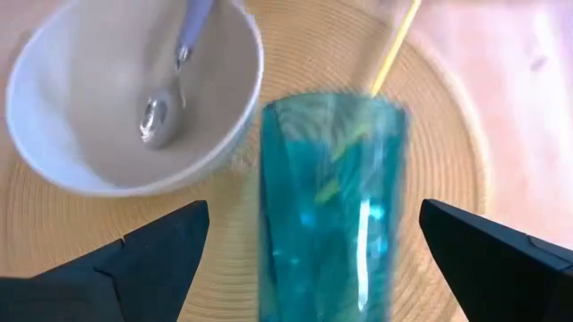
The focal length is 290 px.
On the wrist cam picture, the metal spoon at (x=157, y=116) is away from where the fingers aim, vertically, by 0.3 inches up.
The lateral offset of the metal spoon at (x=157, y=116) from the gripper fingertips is 4.7 inches left.
